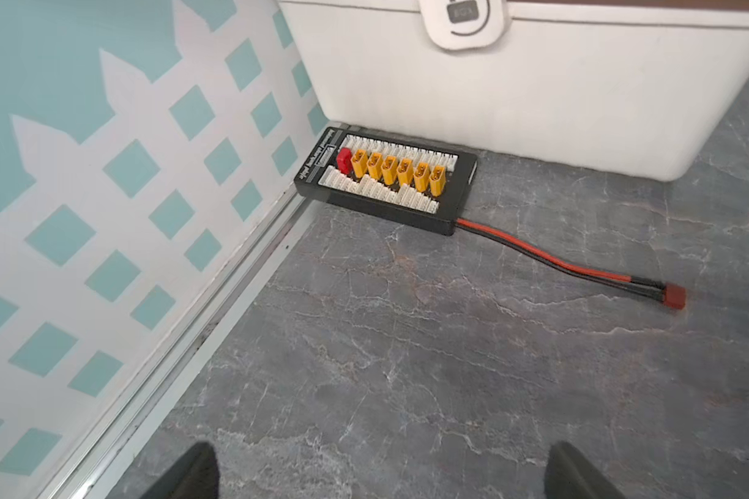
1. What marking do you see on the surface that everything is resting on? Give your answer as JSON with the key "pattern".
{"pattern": "marble-like veins"}
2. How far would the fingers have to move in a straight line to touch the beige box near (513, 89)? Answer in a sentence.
The straight-line distance between the gripper tips and the beige box near (513, 89) is 10.1 inches.
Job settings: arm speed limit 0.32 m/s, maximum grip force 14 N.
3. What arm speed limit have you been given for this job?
0.32 m/s
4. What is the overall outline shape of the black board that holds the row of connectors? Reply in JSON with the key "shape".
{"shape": "rectangular"}
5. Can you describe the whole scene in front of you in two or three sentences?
I'm looking down at a grey, marble-like surface with a black connector board on it, and a red and black cable runs from the board. A large white container with a latch stands behind it, and a white and light teal patterned panel is on the left. Two dark, blurry tips, probably my gripper's, show at the bottom edge.
